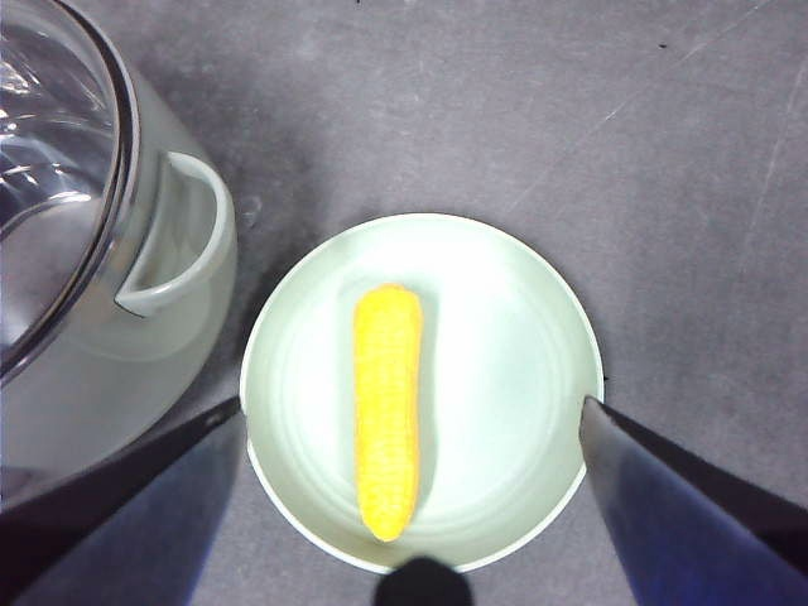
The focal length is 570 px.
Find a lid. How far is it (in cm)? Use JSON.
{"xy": [57, 101], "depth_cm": 33.0}
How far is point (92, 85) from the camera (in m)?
0.293
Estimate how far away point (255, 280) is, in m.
0.371
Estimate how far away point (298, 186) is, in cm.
39.3
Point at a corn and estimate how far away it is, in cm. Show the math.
Location: (388, 321)
Edge pixels: (388, 284), (388, 540)
Size in pixels = 540 - 284 = 256 px
Real size ≈ 13.5 cm
Distance from the camera = focal length * real size / size in pixels = 570 * 13.5 / 256 = 30.1 cm
